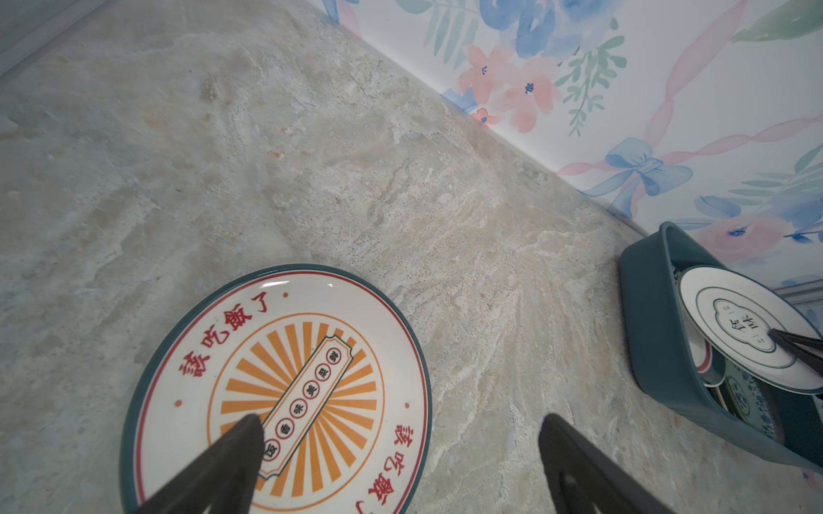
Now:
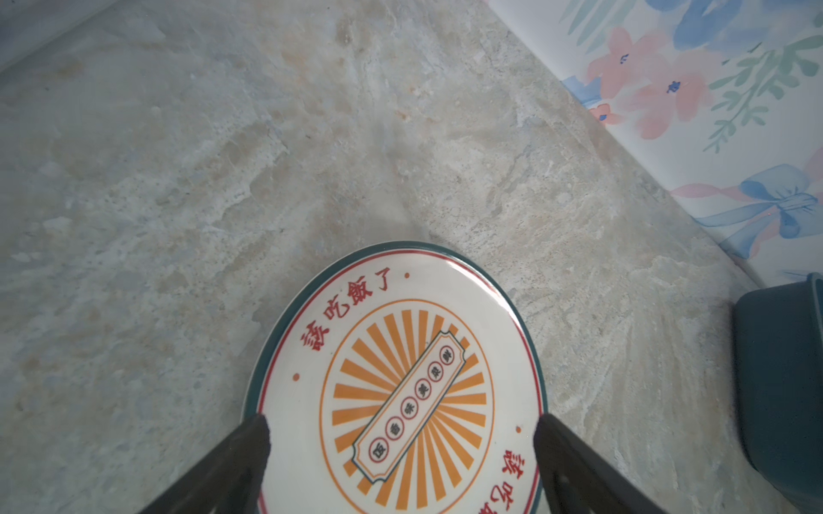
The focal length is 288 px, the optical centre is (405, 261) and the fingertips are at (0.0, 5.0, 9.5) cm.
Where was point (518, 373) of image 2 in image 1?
[403, 359]
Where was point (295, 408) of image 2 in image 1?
[180, 431]
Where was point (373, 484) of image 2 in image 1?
[267, 480]
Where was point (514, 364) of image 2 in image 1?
[398, 352]
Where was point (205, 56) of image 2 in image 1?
[62, 136]
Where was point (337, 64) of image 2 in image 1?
[203, 120]
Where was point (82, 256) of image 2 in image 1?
out of view
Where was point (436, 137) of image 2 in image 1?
[312, 167]
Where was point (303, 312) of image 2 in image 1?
[177, 346]
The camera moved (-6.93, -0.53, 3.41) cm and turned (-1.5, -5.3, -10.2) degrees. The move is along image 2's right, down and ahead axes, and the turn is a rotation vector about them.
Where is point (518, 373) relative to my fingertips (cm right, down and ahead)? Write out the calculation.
In image 1: (403, 359)
Lens distortion: small
Corrected for the turn = (403, 359) rotated by (1.5, 5.3, 10.2) degrees = (413, 351)
Parallax in x = 413 - 518 = -105 px
Pixels from centre = 413 - 405 = 8 px
Depth = (focal length × move right - pixels from centre × move ahead) / parallax = (288 × (-6.93) - 8 × 3.41) / (-105) = (-1995.84 - 27.28) / (-105) = -2023.12 / (-105) = 19.3 cm
Right of the camera ≈ 7.6 cm
Down from the camera ≈ 7.0 cm
Offset = (right, down, depth) - fingertips = (7.6, 7.0, 19.3) - (0.0, 5.0, 9.5) = (7.6, 2.0, 9.8) cm
Between the fingers? no
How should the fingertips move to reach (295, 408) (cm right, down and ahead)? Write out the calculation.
In image 1: (180, 431)
Lens distortion: small
Corrected for the turn = (180, 431) rotated by (1.5, 5.3, 10.2) degrees = (199, 373)
Parallax in x = 199 - 295 = -96 px
Pixels from centre = 199 - 405 = -206 px
Depth = (focal length × move right - pixels from centre × move ahead) / parallax = (288 × (-6.93) - (-206) × 3.41) / (-96) = (-1995.84 - (-702.46)) / (-96) = -1293.38 / (-96) = 13.5 cm
Right of the camera ≈ -5.2 cm
Down from the camera ≈ 6.4 cm
Offset = (right, down, depth) - fingertips = (-5.2, 6.4, 13.5) - (0.0, 5.0, 9.5) = (-5.2, 1.4, 4.0) cm
Between the fingers? no
